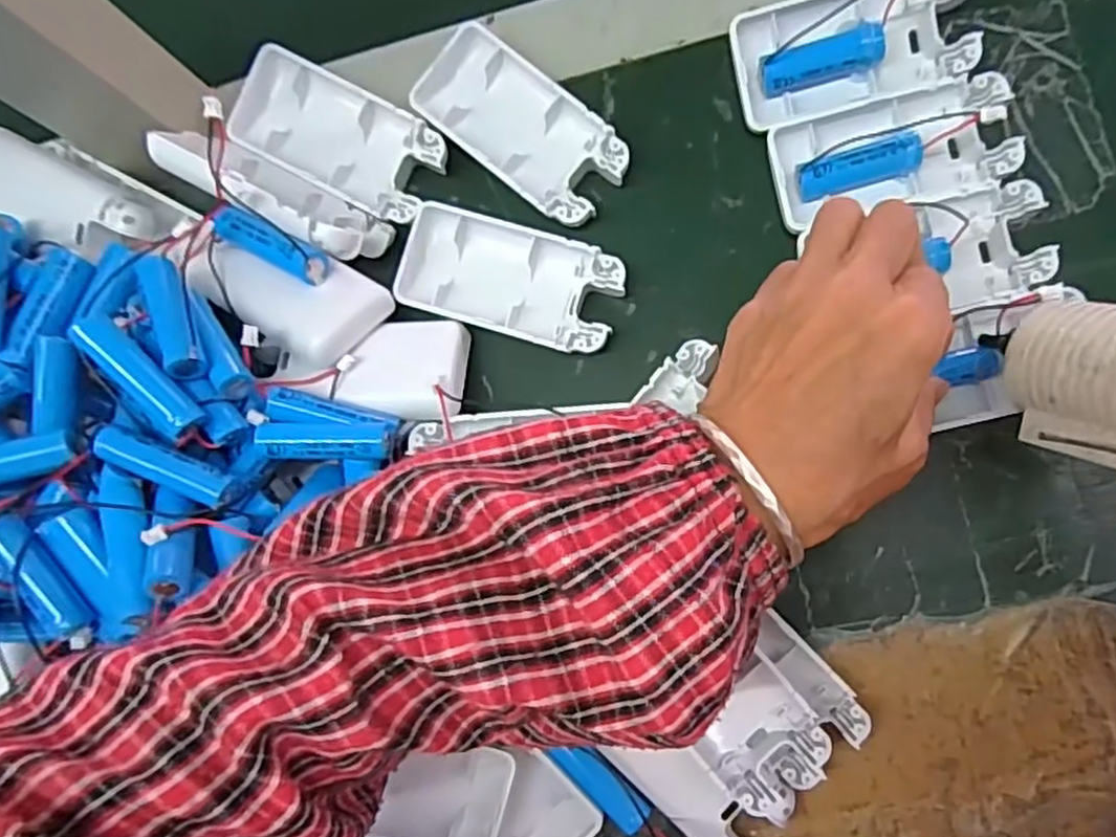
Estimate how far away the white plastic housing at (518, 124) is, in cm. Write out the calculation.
Edge pixels: (445, 43), (622, 182)
Physical span ≈ 9.7 cm
Apparent span = √((622 − 445)² + (182 − 43)²) = 225 px
Focal length ≈ 730 px
Distance = focal length × physical span ÷ apparent span = 730 × 9.7 ÷ 225 = 31.5 cm
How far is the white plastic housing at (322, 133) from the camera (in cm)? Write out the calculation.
Edge pixels: (248, 71), (442, 172)
Physical span ≈ 9.5 cm
Apparent span = √((442 − 248)² + (172 − 71)²) = 219 px
Distance = focal length × physical span ÷ apparent span = 730 × 9.5 ÷ 219 = 31.7 cm
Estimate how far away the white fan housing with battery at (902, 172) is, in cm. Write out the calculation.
Edge pixels: (777, 201), (1020, 140)
Physical span ≈ 10.2 cm
Apparent span = √((1020 − 777)² + (201 − 140)²) = 251 px
Distance = focal length × physical span ÷ apparent span = 730 × 10.2 ÷ 251 = 29.7 cm
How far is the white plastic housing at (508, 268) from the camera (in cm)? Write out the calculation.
Edge pixels: (408, 233), (622, 296)
Physical span ≈ 9.6 cm
Apparent span = √((622 − 408)² + (296 − 233)²) = 223 px
Distance = focal length × physical span ÷ apparent span = 730 × 9.6 ÷ 223 = 31.4 cm
